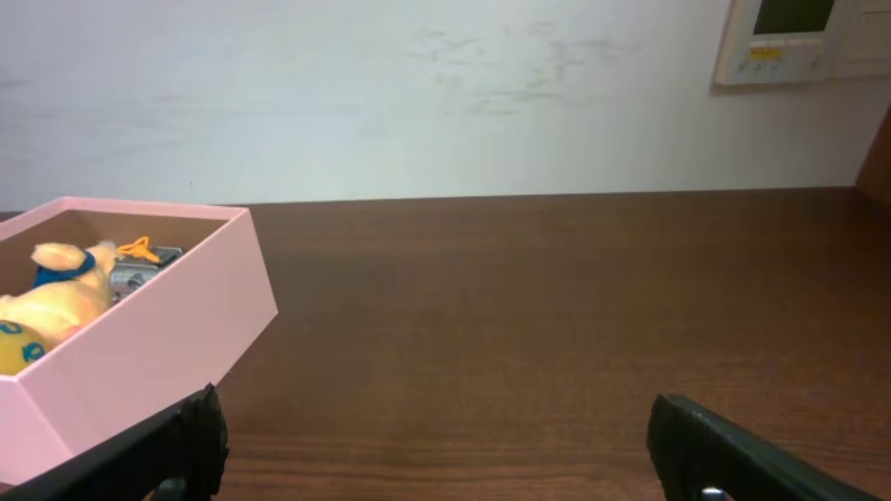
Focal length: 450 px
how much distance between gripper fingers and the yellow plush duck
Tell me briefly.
14.3 inches, roughly.

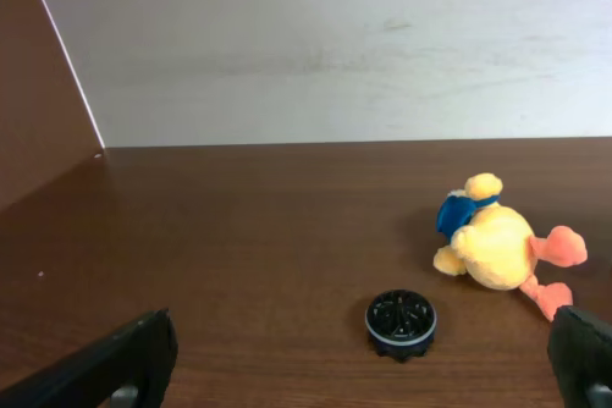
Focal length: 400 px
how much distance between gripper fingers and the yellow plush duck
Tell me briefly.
9.2 inches, roughly.

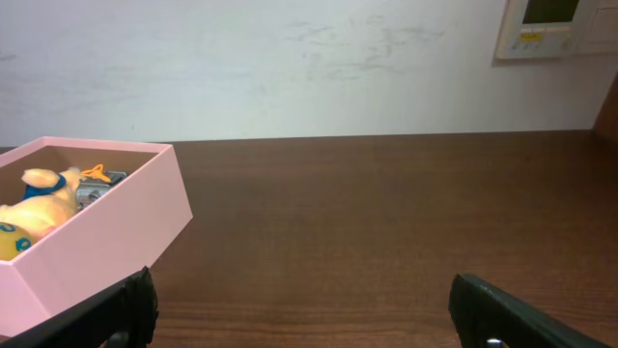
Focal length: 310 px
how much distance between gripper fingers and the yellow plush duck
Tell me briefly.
14.3 inches, roughly.

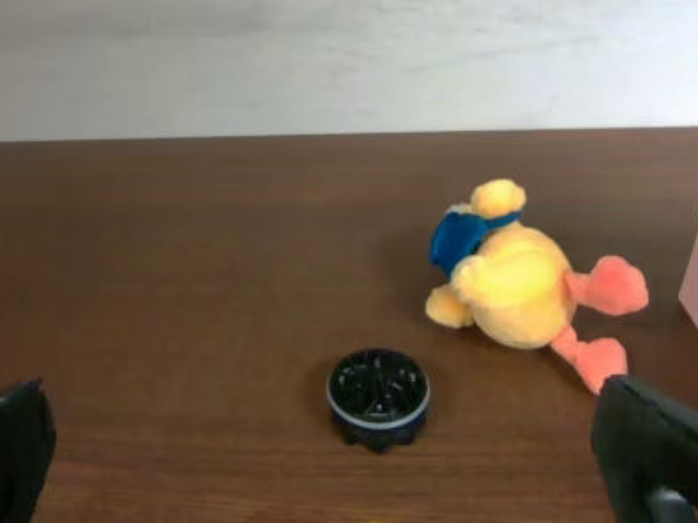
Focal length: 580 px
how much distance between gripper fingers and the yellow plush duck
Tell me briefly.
9.2 inches, roughly.

